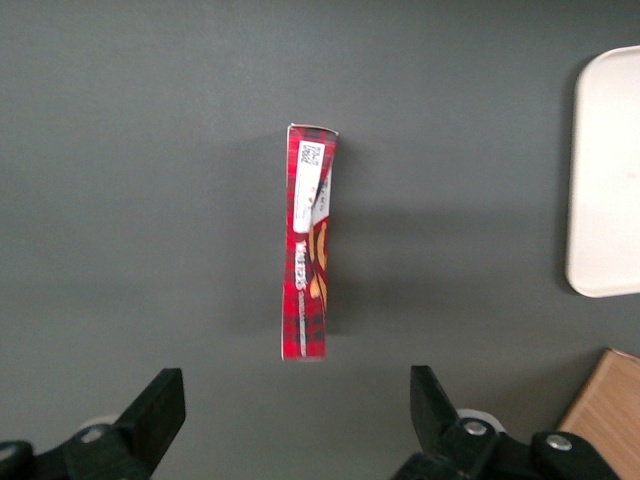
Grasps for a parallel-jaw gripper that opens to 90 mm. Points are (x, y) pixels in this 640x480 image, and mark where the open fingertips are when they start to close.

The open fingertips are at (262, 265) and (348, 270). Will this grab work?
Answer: Yes

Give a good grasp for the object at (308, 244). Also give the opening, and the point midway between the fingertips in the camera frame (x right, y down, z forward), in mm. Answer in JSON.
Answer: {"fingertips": [[276, 242], [325, 244]], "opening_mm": 45, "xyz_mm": [-20, -2, 357]}

